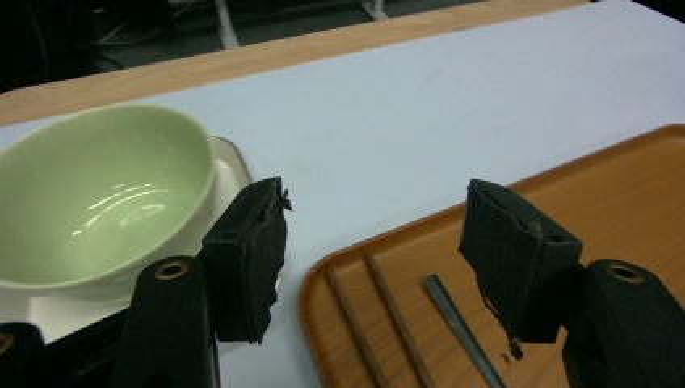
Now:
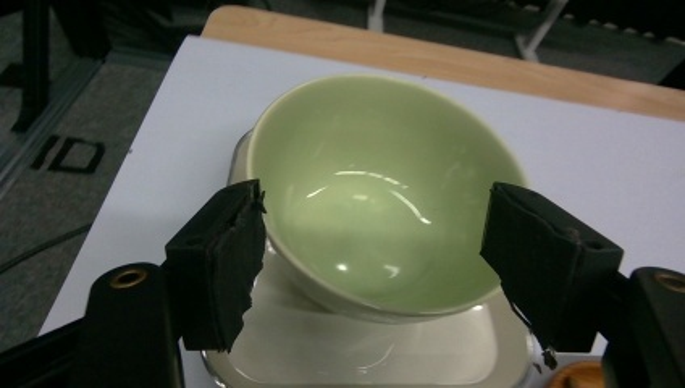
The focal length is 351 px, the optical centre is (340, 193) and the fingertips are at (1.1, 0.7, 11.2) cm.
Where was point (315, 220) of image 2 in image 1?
[97, 246]
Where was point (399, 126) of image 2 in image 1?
[140, 139]
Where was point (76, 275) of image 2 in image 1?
out of view
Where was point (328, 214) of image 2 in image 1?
[108, 236]
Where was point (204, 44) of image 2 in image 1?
out of view
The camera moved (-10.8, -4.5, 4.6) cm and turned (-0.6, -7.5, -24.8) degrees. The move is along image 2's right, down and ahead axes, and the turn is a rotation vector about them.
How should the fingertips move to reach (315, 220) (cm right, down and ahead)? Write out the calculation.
In image 1: (97, 246)
Lens distortion: small
With the camera's turn undone = (97, 246) rotated by (0.6, 7.5, 24.8) degrees = (160, 149)
Parallax in x = 160 - 315 = -155 px
Pixels from centre = 160 - 340 = -180 px
Depth = (focal length * move right - pixels from centre * move ahead) / parallax = (351 * (-10.8) - (-180) * 4.6) / (-155) = (-3790.8 - (-828)) / (-155) = -2962.8 / (-155) = 19.1 cm
Right of the camera = (x - centre x) * depth / focal length = (315 - 340) * 19.1 / 351 = -1.4 cm
Down from the camera = (y - centre y) * depth / focal length = (220 - 193) * 19.1 / 351 = 1.5 cm
From the fingertips = (right, down, depth) - fingertips = (-1.4, 1.5, 19.1) - (1.1, 0.7, 11.2) = (-2.5, 0.8, 7.9) cm
Between the fingers? no
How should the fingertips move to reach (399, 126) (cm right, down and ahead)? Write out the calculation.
In image 1: (140, 139)
Lens distortion: small
With the camera's turn undone = (140, 139) rotated by (0.6, 7.5, 24.8) degrees = (234, 73)
Parallax in x = 234 - 399 = -165 px
Pixels from centre = 234 - 340 = -106 px
Depth = (focal length * move right - pixels from centre * move ahead) / parallax = (351 * (-10.8) - (-106) * 4.6) / (-165) = (-3790.8 - (-487.6)) / (-165) = -3303.2 / (-165) = 20.0 cm
Right of the camera = (x - centre x) * depth / focal length = (399 - 340) * 20.0 / 351 = 3.4 cm
Down from the camera = (y - centre y) * depth / focal length = (126 - 193) * 20.0 / 351 = -3.8 cm
From the fingertips = (right, down, depth) - fingertips = (3.4, -3.8, 20.0) - (1.1, 0.7, 11.2) = (2.3, -4.5, 8.8) cm
Between the fingers? no
